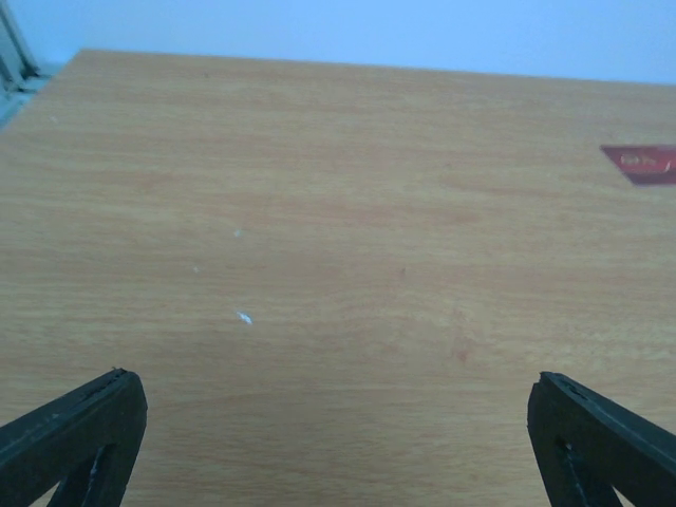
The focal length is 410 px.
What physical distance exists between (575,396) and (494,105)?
0.362m

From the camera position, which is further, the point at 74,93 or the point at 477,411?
the point at 74,93

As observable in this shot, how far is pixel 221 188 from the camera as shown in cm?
28.1

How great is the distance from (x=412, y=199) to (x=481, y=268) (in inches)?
2.73

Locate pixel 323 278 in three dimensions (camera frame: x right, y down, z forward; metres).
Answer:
(-0.006, 0.016, 0.234)

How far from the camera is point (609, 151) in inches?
13.57

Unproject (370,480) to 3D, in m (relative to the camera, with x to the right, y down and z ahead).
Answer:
(0.014, 0.093, 0.166)

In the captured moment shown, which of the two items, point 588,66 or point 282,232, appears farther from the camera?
point 588,66

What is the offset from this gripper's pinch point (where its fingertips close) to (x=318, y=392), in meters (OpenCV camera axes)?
(-0.008, 0.031, 0.094)

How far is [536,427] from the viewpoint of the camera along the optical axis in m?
0.091

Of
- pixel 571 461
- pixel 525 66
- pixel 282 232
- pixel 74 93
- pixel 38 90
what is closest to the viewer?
pixel 571 461

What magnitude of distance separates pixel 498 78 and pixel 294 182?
27.0 cm

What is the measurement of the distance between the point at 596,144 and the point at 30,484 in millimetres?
415

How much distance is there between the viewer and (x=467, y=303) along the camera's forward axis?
9.00 inches

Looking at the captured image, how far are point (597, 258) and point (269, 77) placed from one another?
1.028 feet

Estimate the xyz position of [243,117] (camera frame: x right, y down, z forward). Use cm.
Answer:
(-7.6, -11.0, 34.2)

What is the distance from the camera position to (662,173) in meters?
0.328

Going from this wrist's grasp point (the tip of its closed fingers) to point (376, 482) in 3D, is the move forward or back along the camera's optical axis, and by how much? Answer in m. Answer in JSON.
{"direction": "forward", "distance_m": 0.070}

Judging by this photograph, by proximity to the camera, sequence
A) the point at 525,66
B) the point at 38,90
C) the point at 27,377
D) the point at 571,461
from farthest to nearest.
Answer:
the point at 525,66
the point at 38,90
the point at 27,377
the point at 571,461

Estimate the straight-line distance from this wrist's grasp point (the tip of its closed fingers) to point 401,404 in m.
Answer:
0.104

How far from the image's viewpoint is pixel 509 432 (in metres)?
0.182

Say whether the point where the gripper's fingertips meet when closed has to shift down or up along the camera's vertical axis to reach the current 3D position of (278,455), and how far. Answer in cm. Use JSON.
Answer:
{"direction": "down", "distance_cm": 5.1}

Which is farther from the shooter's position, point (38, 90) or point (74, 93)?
point (38, 90)

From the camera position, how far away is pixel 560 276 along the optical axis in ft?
0.808

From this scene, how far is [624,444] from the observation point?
0.064 meters

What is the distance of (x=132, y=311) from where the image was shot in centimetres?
21.2

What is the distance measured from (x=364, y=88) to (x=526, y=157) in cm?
16.0
